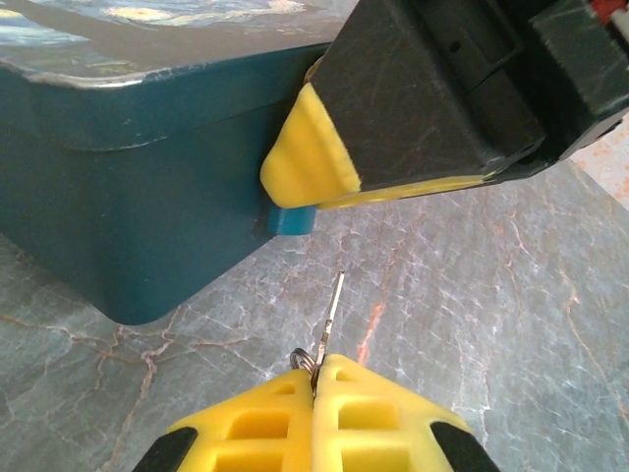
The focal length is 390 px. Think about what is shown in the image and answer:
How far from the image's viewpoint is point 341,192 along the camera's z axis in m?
0.111

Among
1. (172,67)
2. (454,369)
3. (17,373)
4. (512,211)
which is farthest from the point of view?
(512,211)

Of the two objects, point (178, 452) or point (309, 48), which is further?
point (309, 48)

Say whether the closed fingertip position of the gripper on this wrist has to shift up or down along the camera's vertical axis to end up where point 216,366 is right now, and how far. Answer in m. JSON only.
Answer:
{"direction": "down", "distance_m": 0.023}

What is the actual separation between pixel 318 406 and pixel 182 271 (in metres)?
0.078

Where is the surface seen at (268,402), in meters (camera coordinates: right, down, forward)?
(-0.008, 0.031, 0.072)

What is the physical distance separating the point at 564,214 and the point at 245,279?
0.419m

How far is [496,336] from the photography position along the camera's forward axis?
26.8 cm

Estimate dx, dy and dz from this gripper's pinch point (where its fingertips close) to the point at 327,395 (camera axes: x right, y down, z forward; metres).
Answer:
(0.002, -0.005, -0.021)

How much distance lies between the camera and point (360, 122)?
0.101 metres

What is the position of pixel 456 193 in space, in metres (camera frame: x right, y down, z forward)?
(0.138, -0.041, 0.362)

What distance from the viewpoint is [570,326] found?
0.319 metres

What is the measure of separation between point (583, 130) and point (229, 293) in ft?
0.522

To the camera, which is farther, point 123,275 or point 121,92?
point 123,275

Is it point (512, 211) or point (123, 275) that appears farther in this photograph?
point (512, 211)

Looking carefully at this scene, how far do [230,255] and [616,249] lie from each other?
50.7 cm

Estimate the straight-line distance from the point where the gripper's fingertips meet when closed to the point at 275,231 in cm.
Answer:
6.0

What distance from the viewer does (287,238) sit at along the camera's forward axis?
0.234 meters

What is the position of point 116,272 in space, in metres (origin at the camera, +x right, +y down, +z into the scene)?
(-0.054, 0.010, 0.108)

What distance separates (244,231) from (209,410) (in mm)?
89

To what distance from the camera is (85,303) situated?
0.162 meters

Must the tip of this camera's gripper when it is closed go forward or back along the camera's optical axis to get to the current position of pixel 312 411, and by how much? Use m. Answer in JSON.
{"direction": "back", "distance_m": 0.025}

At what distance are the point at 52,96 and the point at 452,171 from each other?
8.1 centimetres

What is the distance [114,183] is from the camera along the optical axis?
87mm

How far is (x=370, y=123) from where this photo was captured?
0.099 m

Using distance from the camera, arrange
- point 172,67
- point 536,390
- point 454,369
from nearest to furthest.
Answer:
1. point 172,67
2. point 454,369
3. point 536,390

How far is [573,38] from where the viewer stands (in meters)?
0.070
